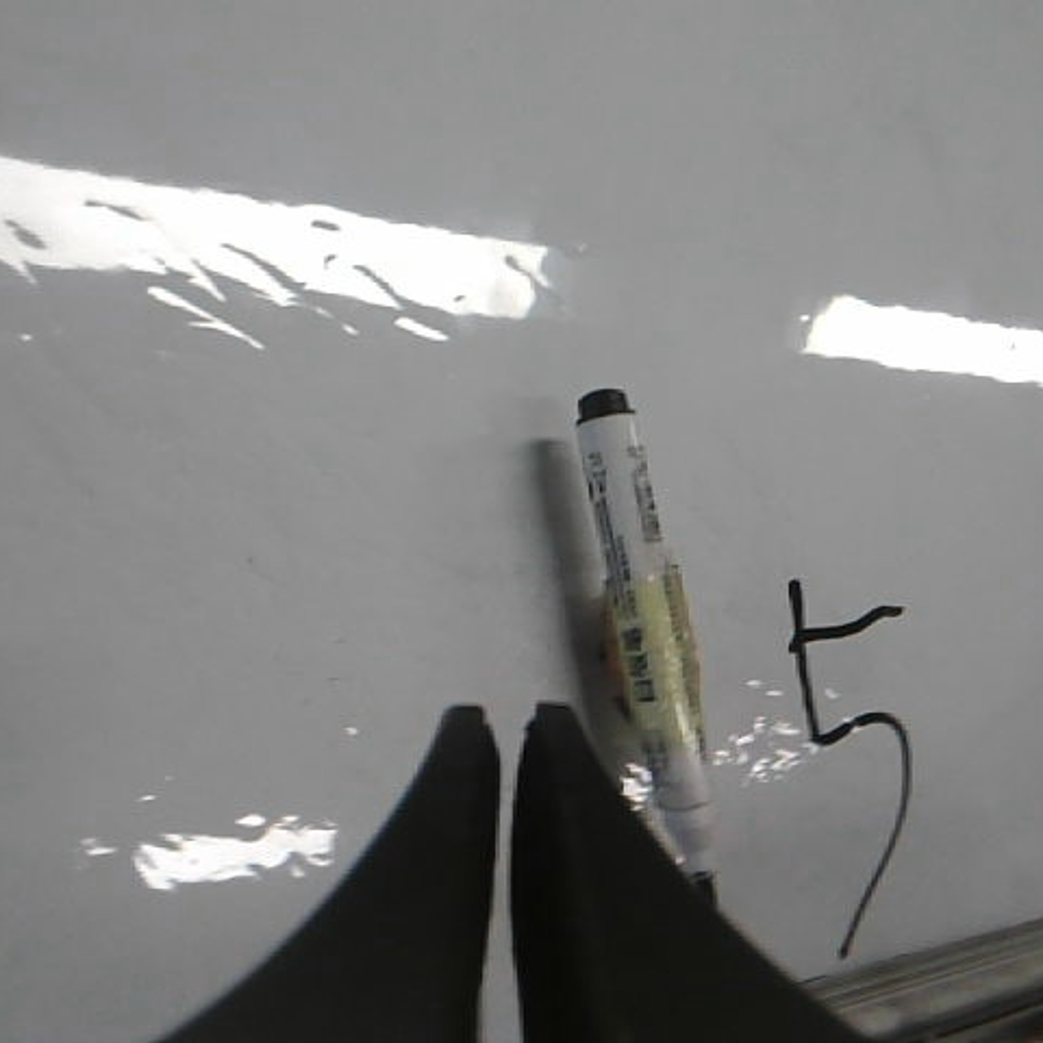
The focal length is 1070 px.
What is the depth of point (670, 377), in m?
0.305
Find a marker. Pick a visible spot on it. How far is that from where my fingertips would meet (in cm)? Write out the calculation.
Where the fingertips would meet: pixel (510, 782), depth ≈ 11.6 cm
Marker: pixel (650, 620), depth ≈ 26.3 cm
Forward = object depth - fingertip depth = 26.3 - 11.6 = 14.7 cm
Right of the fingertips ≈ 3.4 cm
Down from the fingertips ≈ 0.2 cm
Straight-line distance = √(forward² + right² + down²) = √(14.7² + 3.4² + 0.2²) = 15.1 cm
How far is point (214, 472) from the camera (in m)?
0.234
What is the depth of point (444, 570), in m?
0.257
